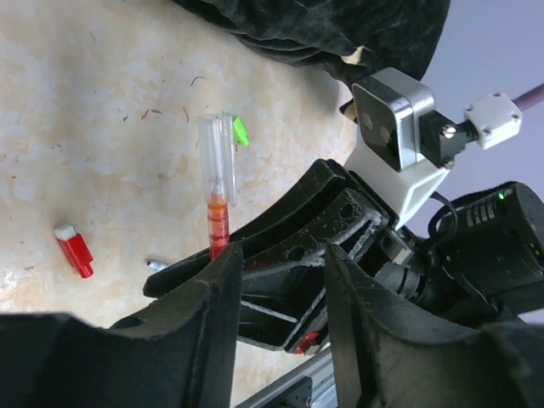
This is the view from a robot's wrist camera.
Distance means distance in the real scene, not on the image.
The spot at pixel (404, 342) to the spot at pixel (82, 62), how far?

11.5 in

How far from the camera would you say the spot at pixel (82, 62) is?

10.5 in

Estimate the camera's range to the spot at pixel (515, 222).

7.7 in

How much distance separates the camera from the spot at pixel (46, 302)?

10.1 in

